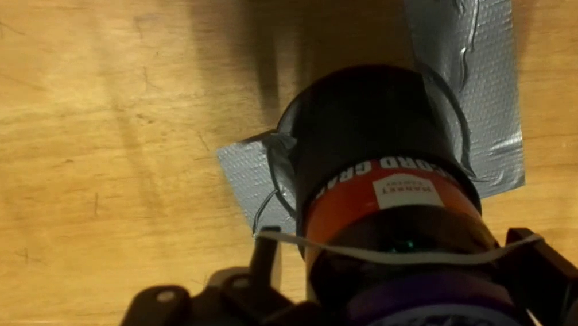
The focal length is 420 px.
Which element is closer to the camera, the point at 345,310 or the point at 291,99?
the point at 345,310

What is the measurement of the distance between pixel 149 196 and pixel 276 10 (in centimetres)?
13.1

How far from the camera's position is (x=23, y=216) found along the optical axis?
26.3 centimetres

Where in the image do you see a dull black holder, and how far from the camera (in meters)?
(367,120), 0.185 meters

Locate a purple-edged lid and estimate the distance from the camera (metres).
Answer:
[433,294], 0.108 metres

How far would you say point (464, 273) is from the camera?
11.4cm

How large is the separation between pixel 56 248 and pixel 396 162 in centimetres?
22.8

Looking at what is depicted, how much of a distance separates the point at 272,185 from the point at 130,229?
0.095m

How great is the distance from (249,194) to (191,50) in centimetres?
8.7

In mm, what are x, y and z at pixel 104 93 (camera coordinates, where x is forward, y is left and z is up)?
(224, 94, 35)

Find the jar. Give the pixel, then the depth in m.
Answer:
(410,230), 0.129 m

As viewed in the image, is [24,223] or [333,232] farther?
[24,223]

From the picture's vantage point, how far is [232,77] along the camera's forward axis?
0.714 feet

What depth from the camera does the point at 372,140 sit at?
0.563 ft

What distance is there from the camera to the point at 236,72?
21.6cm

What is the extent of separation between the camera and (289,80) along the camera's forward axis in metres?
0.218

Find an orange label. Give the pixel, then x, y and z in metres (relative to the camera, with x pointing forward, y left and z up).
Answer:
(335,210), at (0.150, -0.017, -0.017)

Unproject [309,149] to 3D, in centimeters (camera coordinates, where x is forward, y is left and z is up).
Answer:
(19.5, -1.0, 0.6)

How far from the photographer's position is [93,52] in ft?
0.699

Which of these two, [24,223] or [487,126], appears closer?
[487,126]

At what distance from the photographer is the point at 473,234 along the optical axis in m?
0.132
